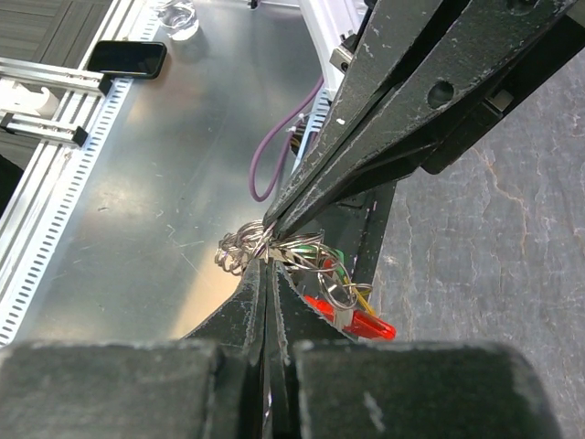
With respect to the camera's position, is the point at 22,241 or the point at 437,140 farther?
the point at 22,241

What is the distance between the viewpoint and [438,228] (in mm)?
569

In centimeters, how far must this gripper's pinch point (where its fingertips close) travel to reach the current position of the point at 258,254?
0.9

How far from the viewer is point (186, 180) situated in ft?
2.07

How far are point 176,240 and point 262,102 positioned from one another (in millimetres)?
269

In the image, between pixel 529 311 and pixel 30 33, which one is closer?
pixel 529 311

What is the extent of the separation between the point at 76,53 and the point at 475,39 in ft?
7.06

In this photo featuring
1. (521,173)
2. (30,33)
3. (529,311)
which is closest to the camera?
(529,311)

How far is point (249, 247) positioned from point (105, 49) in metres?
0.74

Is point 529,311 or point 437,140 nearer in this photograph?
point 437,140

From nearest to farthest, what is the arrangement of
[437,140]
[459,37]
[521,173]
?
[459,37], [437,140], [521,173]

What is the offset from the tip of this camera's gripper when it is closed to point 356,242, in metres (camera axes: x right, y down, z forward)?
(0.100, 0.016, 0.424)

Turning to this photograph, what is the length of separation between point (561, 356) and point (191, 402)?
60.2 cm

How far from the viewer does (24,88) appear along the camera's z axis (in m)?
0.73

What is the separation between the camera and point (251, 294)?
10.6 centimetres

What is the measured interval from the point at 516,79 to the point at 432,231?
0.44 m

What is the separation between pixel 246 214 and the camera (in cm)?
60.2

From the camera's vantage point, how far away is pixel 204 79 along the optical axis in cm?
69.1

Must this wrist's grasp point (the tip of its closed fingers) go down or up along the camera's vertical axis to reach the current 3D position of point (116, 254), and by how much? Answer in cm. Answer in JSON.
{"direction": "down", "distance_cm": 3.7}

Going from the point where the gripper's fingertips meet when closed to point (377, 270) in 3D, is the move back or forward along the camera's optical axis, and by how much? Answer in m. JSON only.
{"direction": "forward", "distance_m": 0.411}

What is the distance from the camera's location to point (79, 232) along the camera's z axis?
622 mm

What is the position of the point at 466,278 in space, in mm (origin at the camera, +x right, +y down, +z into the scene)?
(234, 80, 544)

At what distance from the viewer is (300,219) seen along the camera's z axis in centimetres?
15.7

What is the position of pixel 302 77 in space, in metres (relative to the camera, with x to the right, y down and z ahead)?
(0.015, -0.242, 0.671)

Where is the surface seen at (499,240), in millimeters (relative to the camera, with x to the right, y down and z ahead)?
(284, 28, 555)

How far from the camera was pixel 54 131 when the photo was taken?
0.66 m

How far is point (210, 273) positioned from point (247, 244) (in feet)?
1.44
